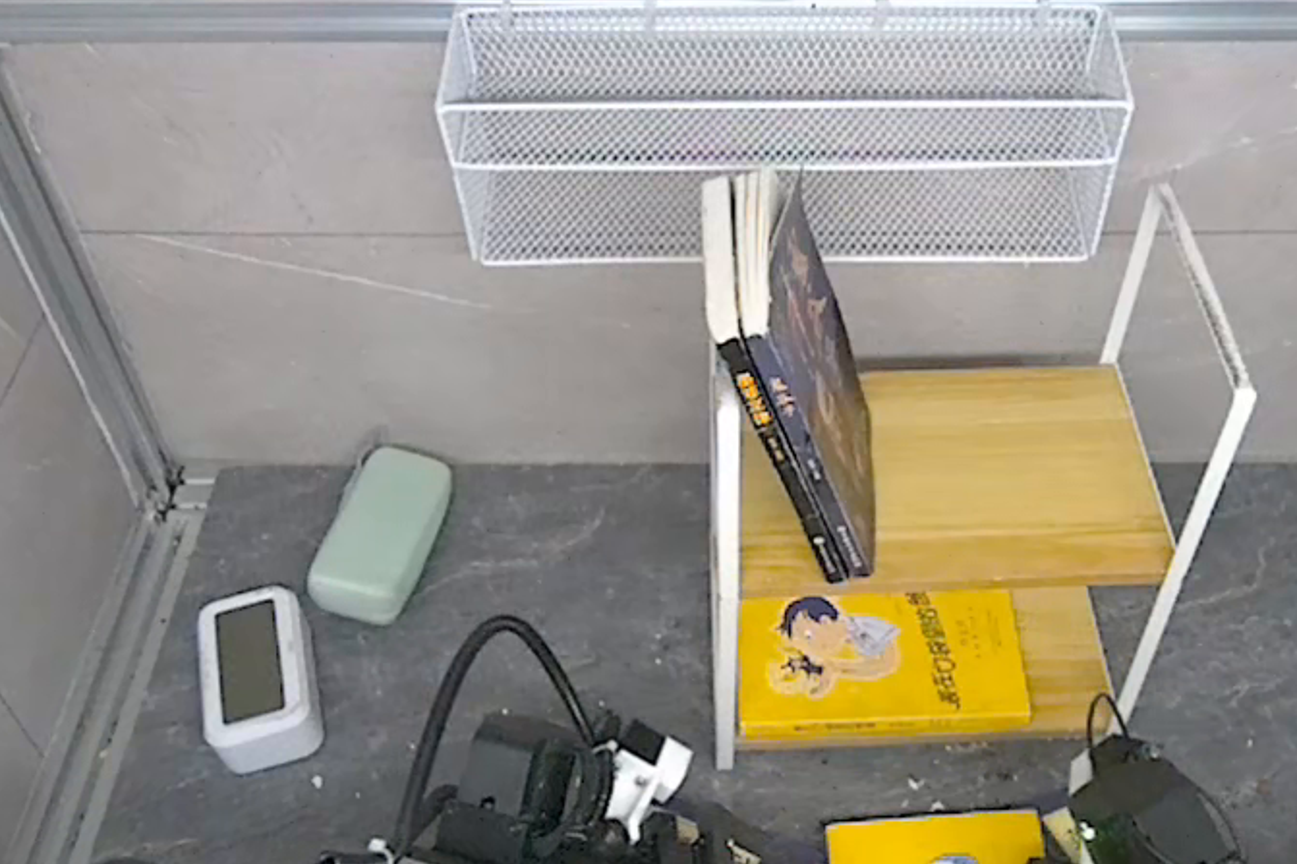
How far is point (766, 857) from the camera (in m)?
0.851
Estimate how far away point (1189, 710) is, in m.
1.080
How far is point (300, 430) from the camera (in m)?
1.236
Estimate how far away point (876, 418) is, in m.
0.977
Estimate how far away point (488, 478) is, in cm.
122.2
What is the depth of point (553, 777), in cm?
79.2
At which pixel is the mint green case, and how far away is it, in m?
(377, 540), 1.154 m
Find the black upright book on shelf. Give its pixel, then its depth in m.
(772, 288), 0.754 m
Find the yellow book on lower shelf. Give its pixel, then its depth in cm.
(897, 658), 104.3 cm
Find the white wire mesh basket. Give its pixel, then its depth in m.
(530, 97), 0.942 m
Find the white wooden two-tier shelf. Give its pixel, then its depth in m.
(1033, 482), 0.936 m
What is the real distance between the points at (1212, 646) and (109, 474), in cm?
94.7
